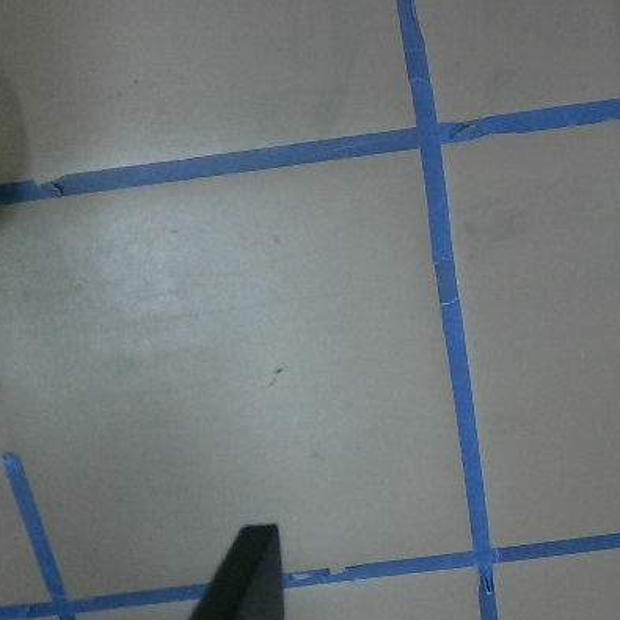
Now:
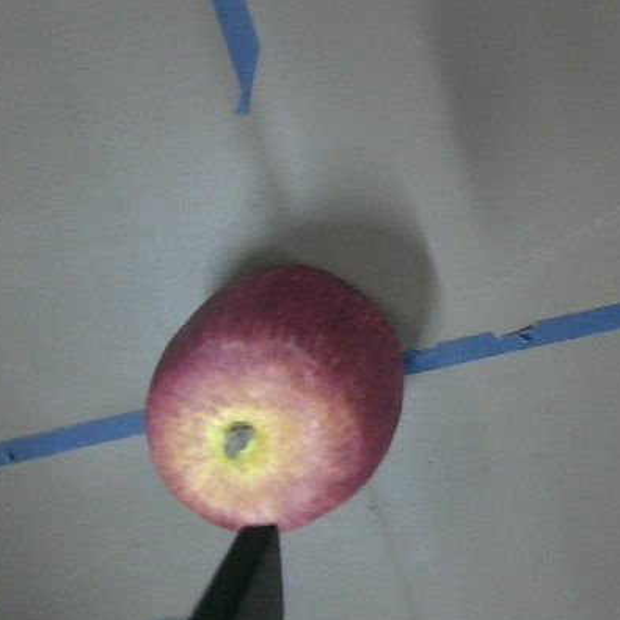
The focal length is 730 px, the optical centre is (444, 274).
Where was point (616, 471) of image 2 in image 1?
[140, 306]
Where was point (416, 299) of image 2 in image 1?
out of view
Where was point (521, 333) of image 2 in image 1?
[55, 183]
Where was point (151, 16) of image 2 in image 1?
out of view
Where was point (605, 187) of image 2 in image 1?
[108, 74]
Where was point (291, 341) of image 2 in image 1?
out of view
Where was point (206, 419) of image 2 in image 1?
out of view
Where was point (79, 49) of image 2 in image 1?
out of view
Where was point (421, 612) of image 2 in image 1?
out of view
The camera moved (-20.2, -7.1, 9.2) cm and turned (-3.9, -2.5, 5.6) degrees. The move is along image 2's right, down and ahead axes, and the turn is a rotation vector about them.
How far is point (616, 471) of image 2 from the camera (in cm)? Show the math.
Same point in image 1: (140, 306)
Lens distortion: small
Without the rotation = (140, 306) rotated by (3.9, 2.5, -5.6) degrees = (179, 284)
Disparity in x = 179 - 616 = -437 px
Pixels from centre = 179 - 444 = -265 px
Depth = (focal length * move right - pixels from centre * move ahead) / disparity = (730 * (-20.2) - (-265) * 9.2) / (-437) = (-14746 - (-2438)) / (-437) = -12308 / (-437) = 28.2 cm
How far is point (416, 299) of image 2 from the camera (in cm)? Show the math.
Same point in image 1: out of view, so can't triangulate
Depth by eye ≈ 25.6 cm
